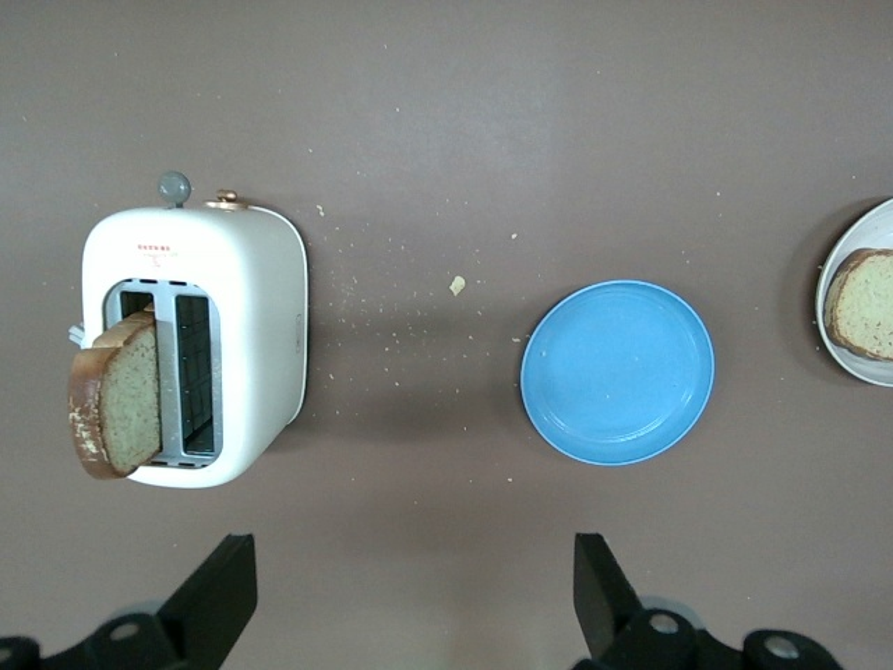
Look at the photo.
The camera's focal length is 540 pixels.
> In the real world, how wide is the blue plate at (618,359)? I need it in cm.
Best guess: 20 centimetres.
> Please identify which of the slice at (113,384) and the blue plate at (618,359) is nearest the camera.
The slice is nearer.
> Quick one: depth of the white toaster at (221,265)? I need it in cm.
The white toaster at (221,265) sits about 39 centimetres away.
